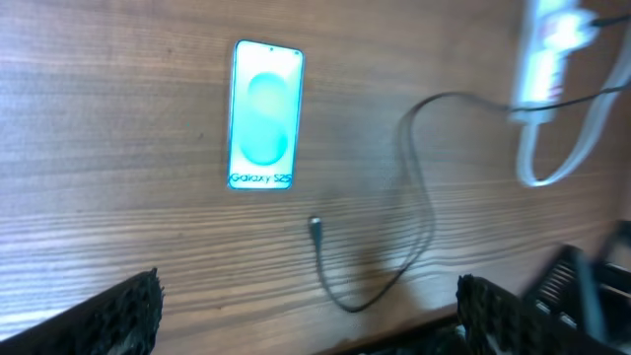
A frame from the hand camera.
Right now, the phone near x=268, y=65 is 269 mm from the gripper tips.
